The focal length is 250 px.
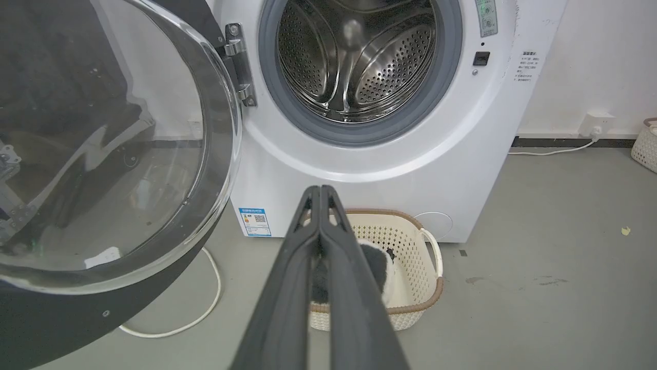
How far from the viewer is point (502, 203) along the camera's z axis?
79.7cm

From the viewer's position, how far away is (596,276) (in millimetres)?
580

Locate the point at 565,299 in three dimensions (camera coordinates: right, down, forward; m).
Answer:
(0.552, 0.279, 0.547)

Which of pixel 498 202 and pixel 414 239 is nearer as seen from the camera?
pixel 414 239

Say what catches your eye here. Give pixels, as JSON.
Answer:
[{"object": "door", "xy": [97, 149]}]

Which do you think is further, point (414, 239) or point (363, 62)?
point (363, 62)

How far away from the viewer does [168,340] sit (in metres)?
0.528

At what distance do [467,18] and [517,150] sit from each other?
88.4 centimetres

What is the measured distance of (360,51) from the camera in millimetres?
725

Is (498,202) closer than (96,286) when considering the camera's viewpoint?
No

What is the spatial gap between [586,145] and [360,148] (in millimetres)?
1105

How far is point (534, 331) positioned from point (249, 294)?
632 mm

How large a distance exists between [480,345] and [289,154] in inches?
21.89

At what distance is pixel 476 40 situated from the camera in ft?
1.274

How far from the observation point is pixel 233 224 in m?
0.783

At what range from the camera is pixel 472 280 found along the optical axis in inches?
23.68

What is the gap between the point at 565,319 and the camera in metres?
0.511

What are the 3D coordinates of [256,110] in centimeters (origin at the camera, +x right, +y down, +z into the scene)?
(-13.8, -13.3, 49.1)
